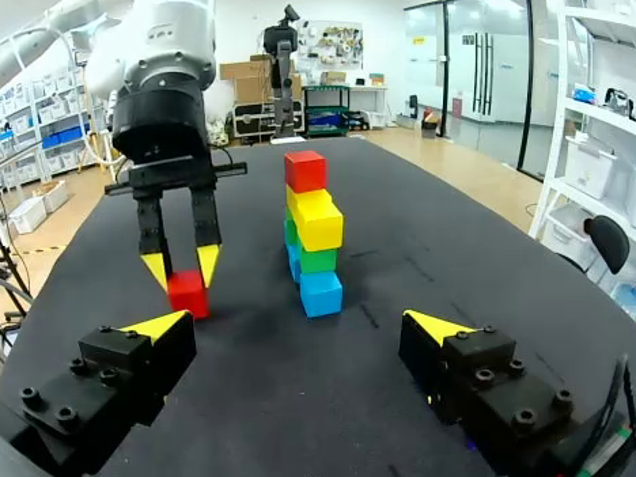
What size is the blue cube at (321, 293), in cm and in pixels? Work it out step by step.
True size ≈ 3.4 cm
Endpoints: (300, 296), (341, 292)
Apparent size = √((341 - 300)² + (296 - 292)²) = 41 px
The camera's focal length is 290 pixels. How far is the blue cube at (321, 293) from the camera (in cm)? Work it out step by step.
Distance = focal length · true size / apparent size = 290 · 3.4 / 41 = 24.0 cm
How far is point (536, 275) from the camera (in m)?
0.258
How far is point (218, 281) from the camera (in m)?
0.281
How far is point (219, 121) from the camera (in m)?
3.840
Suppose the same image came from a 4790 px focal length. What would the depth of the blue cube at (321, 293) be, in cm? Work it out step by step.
Distance = focal length · true size / apparent size = 4790 · 3.4 / 41 = 397.2 cm
